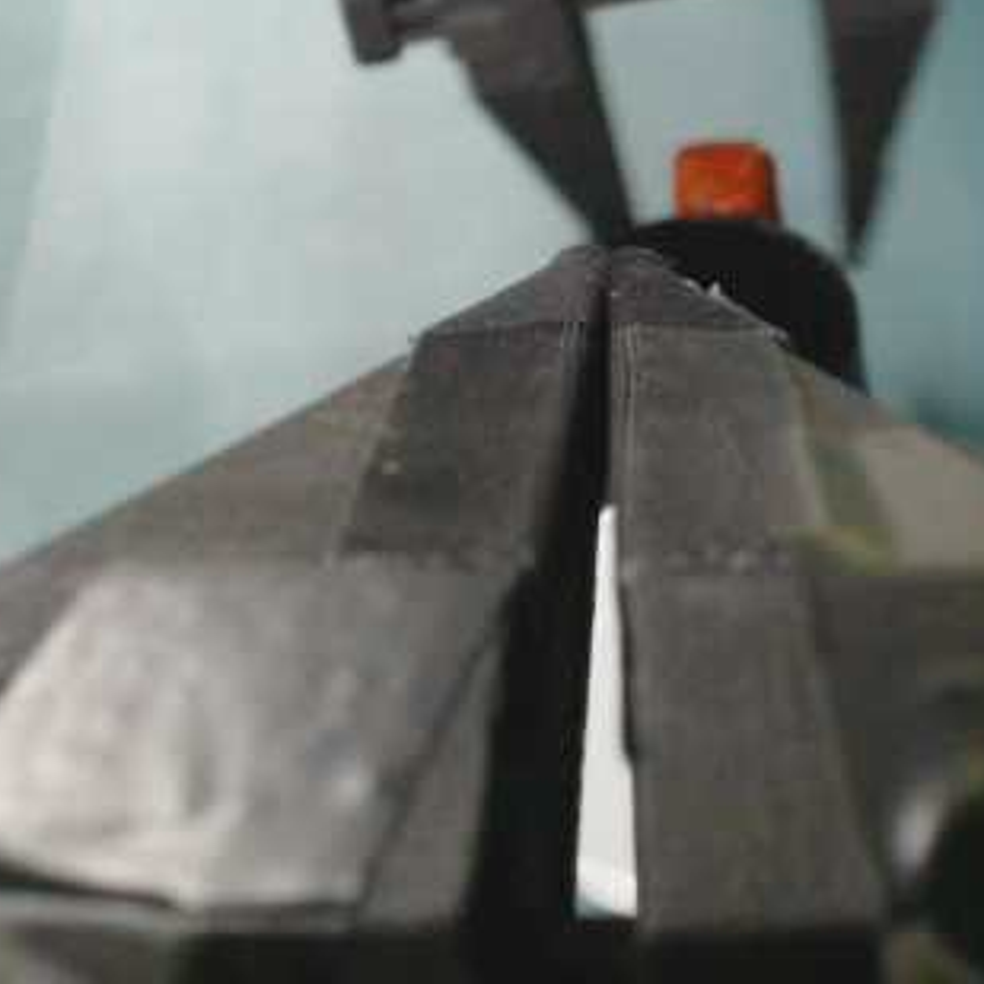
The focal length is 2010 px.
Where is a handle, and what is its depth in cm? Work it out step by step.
Location: (724, 173)
Edges: (673, 181), (778, 181)
Size in pixels = 778 - 673 = 105 px
Real size ≈ 2.3 cm
Depth = focal length · real size / size in pixels = 2010 · 2.3 / 105 = 44.0 cm
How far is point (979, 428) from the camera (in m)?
0.456
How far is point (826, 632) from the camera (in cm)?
6.7
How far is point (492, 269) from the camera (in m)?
0.519
